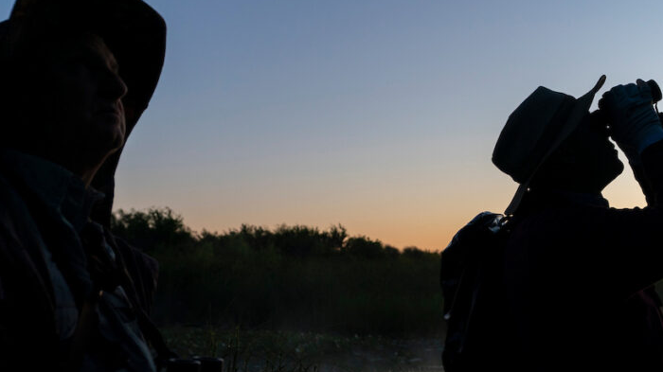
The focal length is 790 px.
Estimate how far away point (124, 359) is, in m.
1.113
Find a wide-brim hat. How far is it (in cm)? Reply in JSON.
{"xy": [75, 17], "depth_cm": 123.3}
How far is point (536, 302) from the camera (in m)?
1.436
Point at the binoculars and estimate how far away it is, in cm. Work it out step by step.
Pixel: (655, 100)
Endpoints: (595, 117), (662, 98)
Size in pixels = √((662 − 595)² + (117 − 98)²) = 70 px
Physical size ≈ 14.3 cm
Distance = focal length × physical size ÷ size in pixels = 790 × 14.3 ÷ 70 = 161.4 cm
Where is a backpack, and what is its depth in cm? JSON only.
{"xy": [480, 330], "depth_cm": 153.5}
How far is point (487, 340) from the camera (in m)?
1.530
